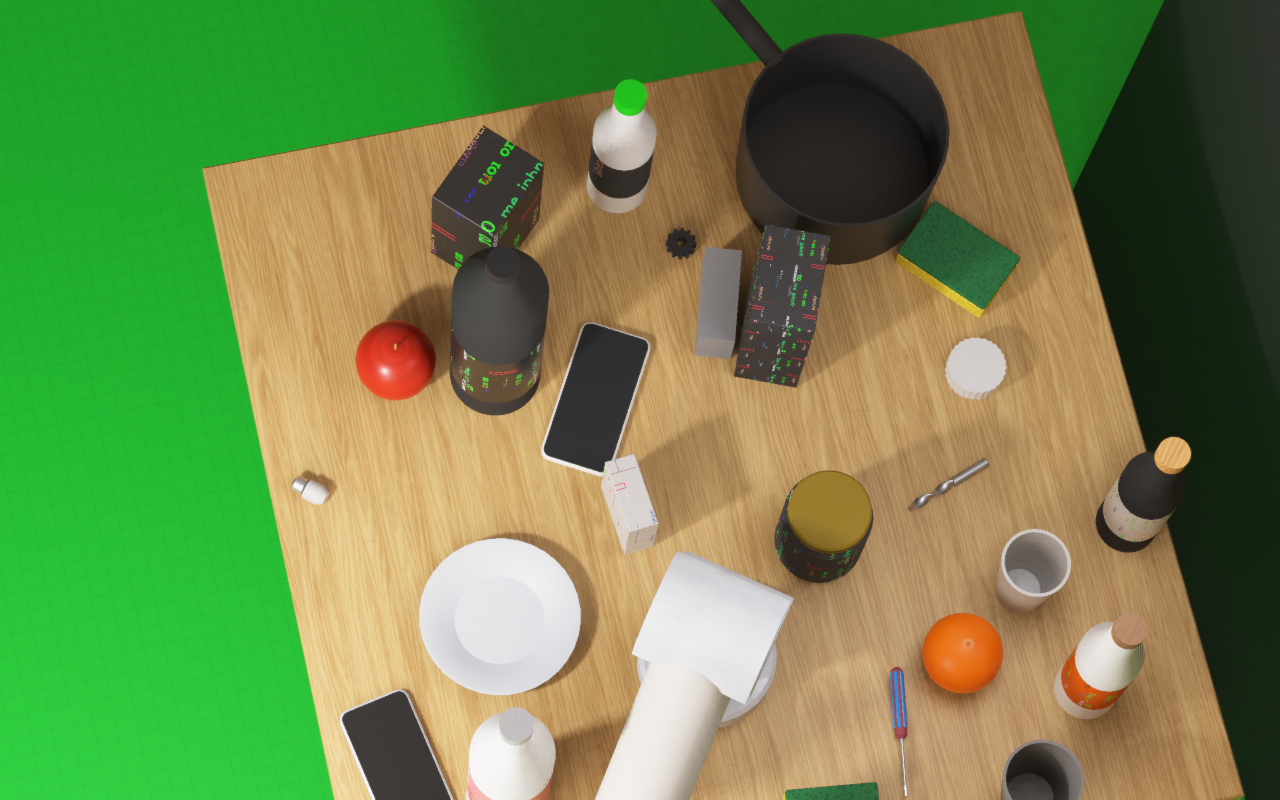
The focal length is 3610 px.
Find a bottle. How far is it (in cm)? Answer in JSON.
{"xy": [498, 330], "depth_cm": 325.4}
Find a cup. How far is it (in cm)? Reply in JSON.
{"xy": [1031, 570], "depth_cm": 345.6}
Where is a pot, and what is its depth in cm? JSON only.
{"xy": [838, 139], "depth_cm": 358.6}
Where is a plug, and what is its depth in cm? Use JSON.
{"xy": [310, 490], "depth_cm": 342.7}
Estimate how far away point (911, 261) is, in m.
3.525
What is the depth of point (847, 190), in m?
3.570
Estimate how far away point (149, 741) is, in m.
3.993
